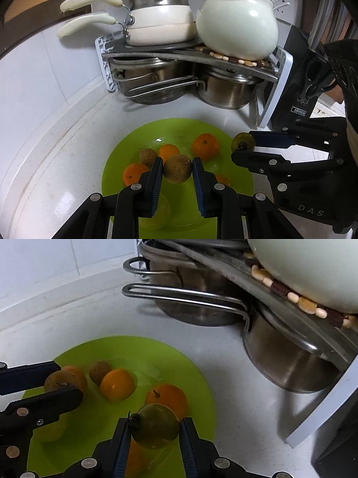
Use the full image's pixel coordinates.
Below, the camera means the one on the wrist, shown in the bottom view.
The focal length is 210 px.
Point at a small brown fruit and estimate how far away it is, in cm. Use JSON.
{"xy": [100, 371], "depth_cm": 22.9}
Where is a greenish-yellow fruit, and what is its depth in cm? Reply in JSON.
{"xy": [155, 429], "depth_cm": 11.1}
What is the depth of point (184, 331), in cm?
30.9
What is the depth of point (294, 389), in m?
0.22
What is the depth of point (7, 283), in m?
0.32
